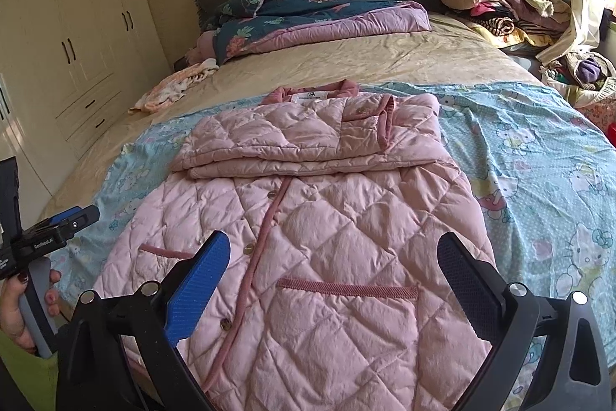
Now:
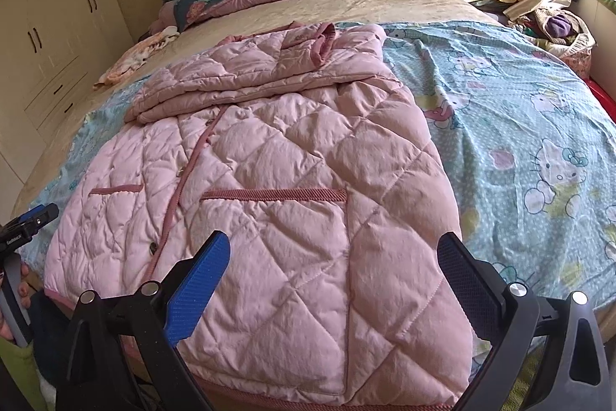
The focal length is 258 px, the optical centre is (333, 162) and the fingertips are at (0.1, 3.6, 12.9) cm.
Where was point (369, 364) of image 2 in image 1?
out of view
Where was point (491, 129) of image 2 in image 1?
[535, 218]
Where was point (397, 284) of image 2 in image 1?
[456, 367]
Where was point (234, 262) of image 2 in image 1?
[320, 350]
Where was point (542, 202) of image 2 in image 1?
[570, 285]
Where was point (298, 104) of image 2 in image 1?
[366, 190]
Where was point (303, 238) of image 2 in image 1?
[384, 332]
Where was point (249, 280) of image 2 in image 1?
[336, 366]
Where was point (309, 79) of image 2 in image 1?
[374, 163]
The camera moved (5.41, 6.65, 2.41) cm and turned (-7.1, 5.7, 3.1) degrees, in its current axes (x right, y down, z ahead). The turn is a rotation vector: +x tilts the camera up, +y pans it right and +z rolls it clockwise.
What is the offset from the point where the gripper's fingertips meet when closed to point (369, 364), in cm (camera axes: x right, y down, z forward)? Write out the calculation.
Same point in image 1: out of view, so can't triangulate
Estimated depth ≈ 12.4 cm
Right of the camera ≈ 2.2 cm
Down from the camera ≈ 12.7 cm
From the fingertips = (right, down, depth) − fingertips = (2.2, 12.7, 12.4) − (0.1, 3.6, 12.9) = (2.1, 9.1, -0.5) cm
If I closed now, would that point be between the fingertips? no
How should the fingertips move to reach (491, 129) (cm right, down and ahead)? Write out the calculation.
Same point in image 1: (535, 218)
Lens distortion: too large to triangulate
Estimated depth ≈ 26.9 cm
Right of the camera ≈ 19.1 cm
Down from the camera ≈ -4.0 cm
From the fingertips = (right, down, depth) − fingertips = (19.1, -4.0, 26.9) − (0.1, 3.6, 12.9) = (19.0, -7.6, 14.0) cm
If I closed now, would that point be between the fingertips? no
